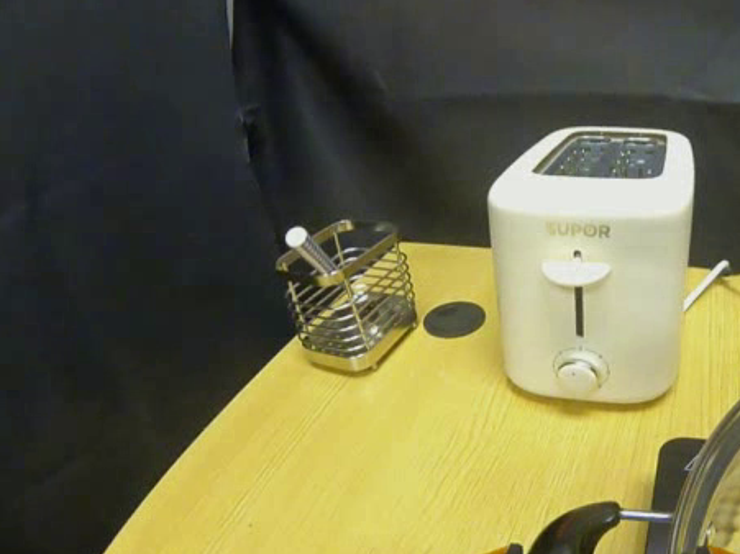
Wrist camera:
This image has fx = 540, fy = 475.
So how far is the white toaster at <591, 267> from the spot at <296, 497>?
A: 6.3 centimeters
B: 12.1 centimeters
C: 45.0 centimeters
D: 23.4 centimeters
D

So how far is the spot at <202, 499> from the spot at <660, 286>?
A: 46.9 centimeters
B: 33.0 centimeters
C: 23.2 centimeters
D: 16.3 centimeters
B

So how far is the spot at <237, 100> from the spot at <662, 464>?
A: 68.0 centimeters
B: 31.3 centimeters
A

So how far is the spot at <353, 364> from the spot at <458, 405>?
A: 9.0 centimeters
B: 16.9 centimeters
A

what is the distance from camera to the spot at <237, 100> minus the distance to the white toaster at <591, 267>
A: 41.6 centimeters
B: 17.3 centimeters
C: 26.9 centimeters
A

